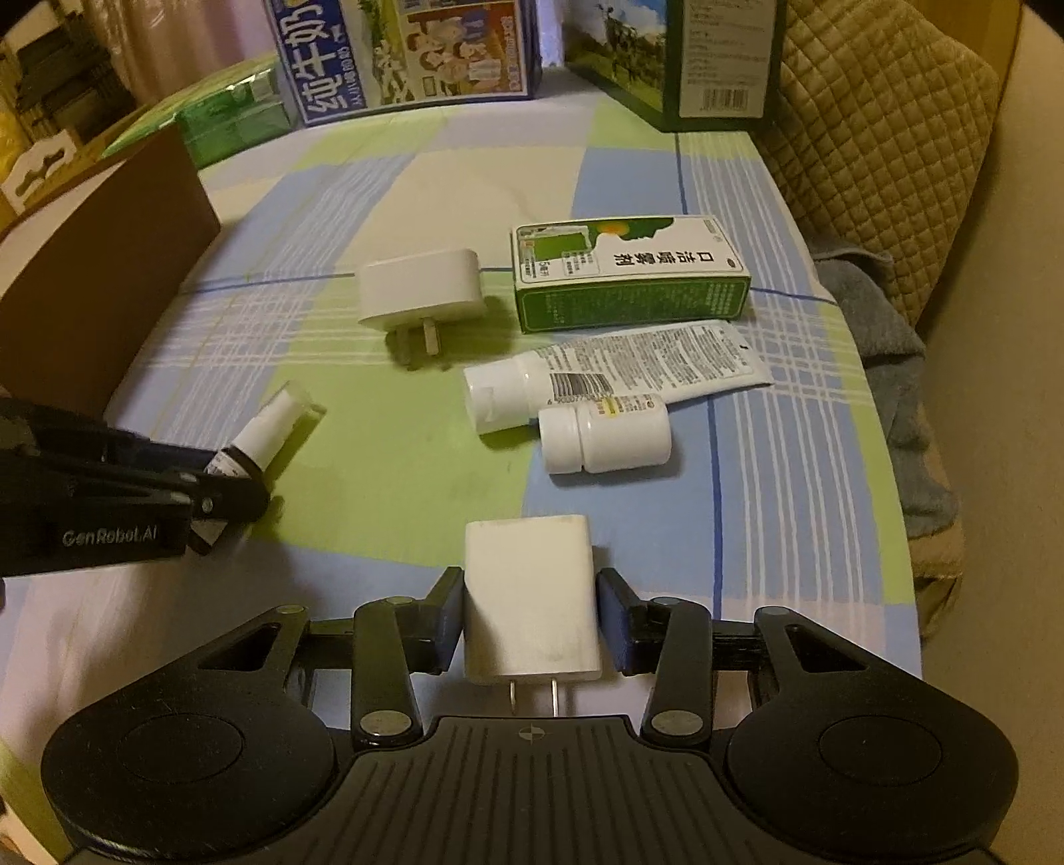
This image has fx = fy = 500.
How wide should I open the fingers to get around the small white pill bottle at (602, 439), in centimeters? 2.6 cm.
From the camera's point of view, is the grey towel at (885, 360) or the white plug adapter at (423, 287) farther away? The grey towel.
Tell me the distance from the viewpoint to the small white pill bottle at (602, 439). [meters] 0.177 m.
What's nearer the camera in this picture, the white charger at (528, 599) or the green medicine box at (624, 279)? The white charger.
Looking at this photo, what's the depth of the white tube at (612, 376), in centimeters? 20.5 cm.
